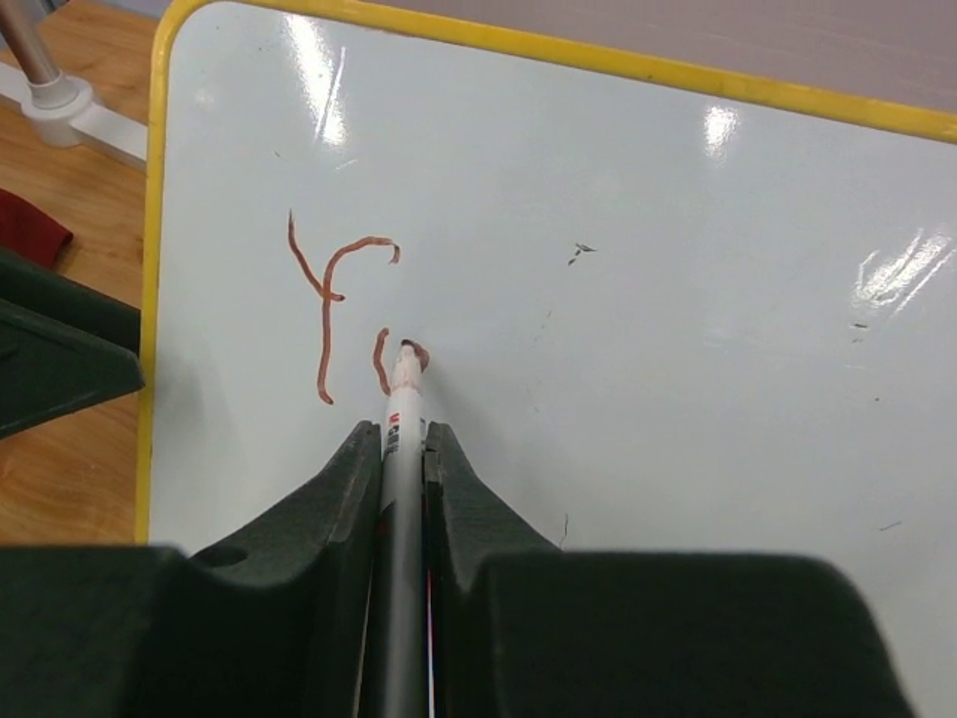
[request] Relative to the gripper, is the whiteboard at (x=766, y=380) on the left?
[reply] no
[request] Forward gap along the approach axis between gripper tips and the whiteboard (centimeters)?
[reply] roughly 2.6 centimeters
[request] At what distance from the camera does the marker appear (centimeters)?
[reply] roughly 9.0 centimeters
